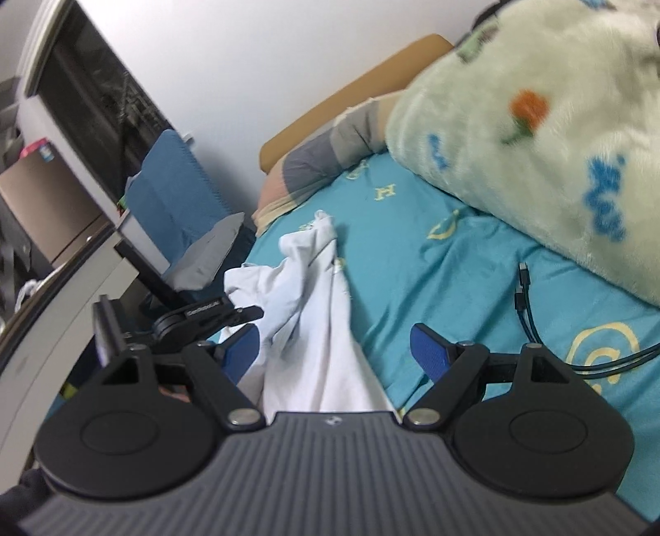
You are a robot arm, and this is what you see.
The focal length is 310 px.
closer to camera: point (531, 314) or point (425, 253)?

Point (531, 314).

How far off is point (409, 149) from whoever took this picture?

38.9 centimeters.

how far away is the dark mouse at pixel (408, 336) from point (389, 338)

Dark mouse not found.

